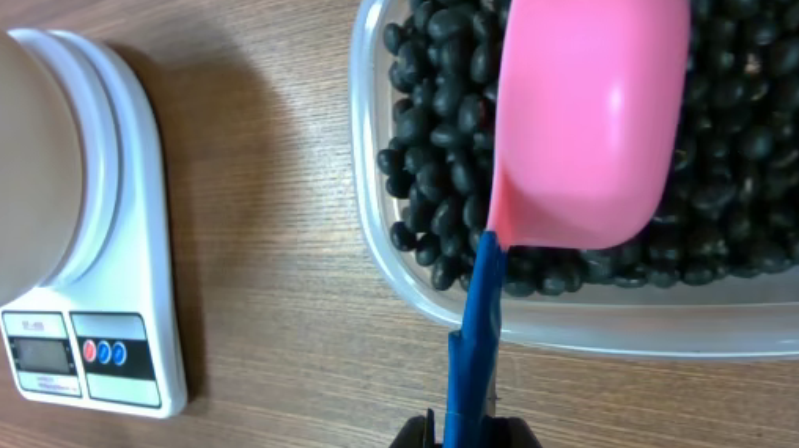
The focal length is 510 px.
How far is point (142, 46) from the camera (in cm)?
29.1
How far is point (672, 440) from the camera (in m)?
0.190
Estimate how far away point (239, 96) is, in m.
0.263
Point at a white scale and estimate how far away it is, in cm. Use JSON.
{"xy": [90, 326], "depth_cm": 29.1}
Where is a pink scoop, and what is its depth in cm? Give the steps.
Location: (596, 33)
Opposite edges: (499, 103), (676, 116)
Apparent span = sqrt((676 - 499)^2 + (116 - 103)^2) = 177 px
Real span ≈ 3.7 cm
Distance from the camera = focal length * real span / apparent span = 510 * 3.7 / 177 = 10.7 cm
